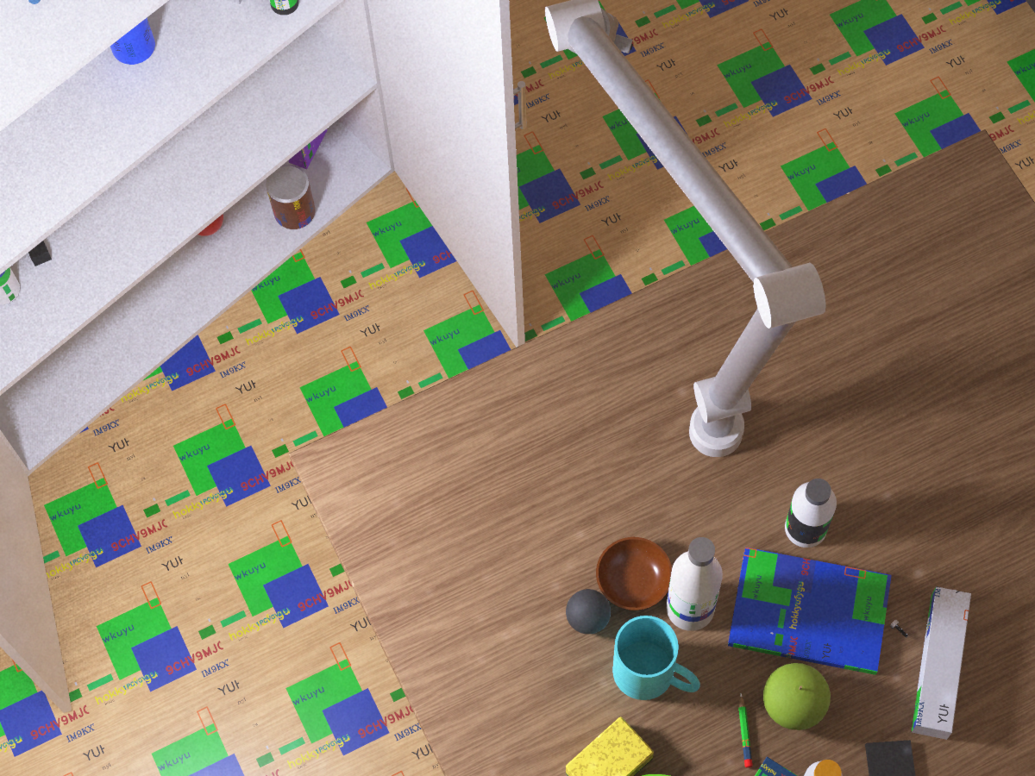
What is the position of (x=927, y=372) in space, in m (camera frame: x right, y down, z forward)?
(0.533, -0.020, 2.655)

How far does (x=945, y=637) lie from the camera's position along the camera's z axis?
97.61 inches

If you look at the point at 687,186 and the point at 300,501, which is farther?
the point at 300,501

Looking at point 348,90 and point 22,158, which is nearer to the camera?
point 22,158

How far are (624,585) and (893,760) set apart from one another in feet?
1.271

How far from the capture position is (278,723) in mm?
3295

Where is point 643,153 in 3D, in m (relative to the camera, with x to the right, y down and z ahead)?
(0.228, -0.423, 3.682)

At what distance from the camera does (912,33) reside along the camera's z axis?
148.29 inches

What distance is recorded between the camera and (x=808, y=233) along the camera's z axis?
8.977 feet

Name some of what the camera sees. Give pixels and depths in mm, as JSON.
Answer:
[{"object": "sponge", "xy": [612, 754], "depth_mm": 2436}, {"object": "bowl", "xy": [634, 573], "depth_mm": 2554}]

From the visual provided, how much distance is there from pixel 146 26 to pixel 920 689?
147.6 centimetres

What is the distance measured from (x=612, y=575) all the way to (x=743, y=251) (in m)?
0.633

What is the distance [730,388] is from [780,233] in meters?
0.428

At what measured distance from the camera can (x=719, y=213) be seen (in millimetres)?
2087

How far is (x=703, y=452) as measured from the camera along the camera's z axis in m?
2.609

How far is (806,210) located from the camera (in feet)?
11.910

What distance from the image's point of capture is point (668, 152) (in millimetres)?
2159

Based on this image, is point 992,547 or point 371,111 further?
point 371,111
